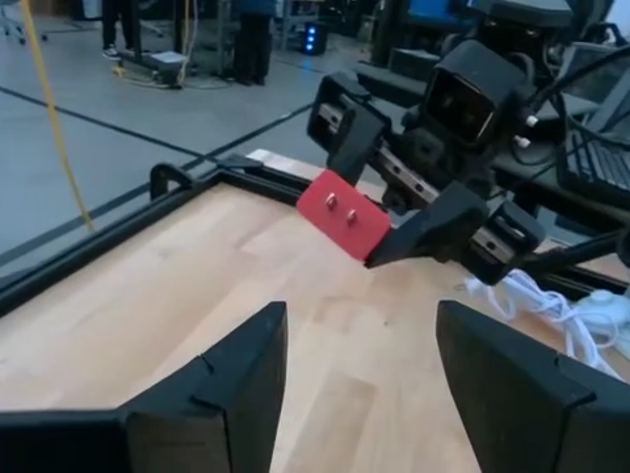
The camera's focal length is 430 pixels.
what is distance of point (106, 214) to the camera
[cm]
209.5 cm.
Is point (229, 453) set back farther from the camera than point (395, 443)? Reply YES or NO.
NO
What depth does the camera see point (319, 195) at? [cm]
Point (319, 195) sits about 24.7 cm away.
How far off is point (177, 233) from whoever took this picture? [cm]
It's about 57.0 cm away.
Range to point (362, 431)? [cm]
Looks like 36.3 cm.
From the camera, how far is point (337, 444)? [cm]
It's about 34.9 cm away.
